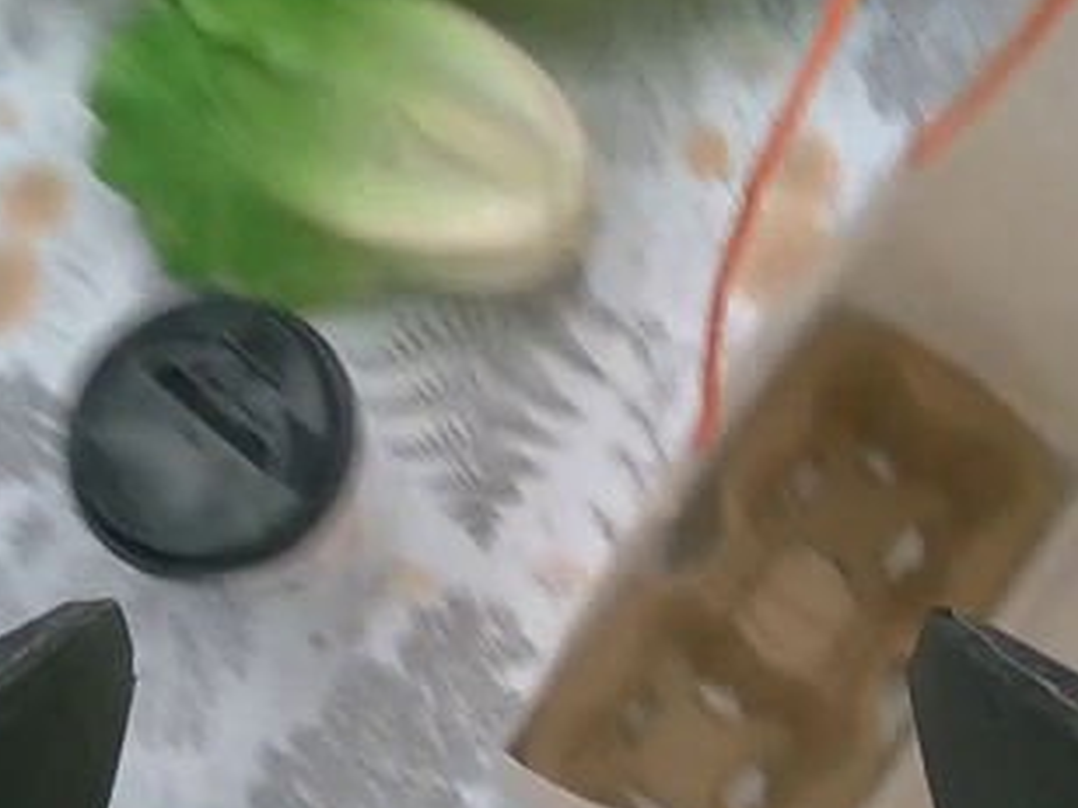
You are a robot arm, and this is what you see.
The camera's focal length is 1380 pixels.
> How broad is the black lid at (215, 424), in mm? Reply in plain English.
Just about 84mm.
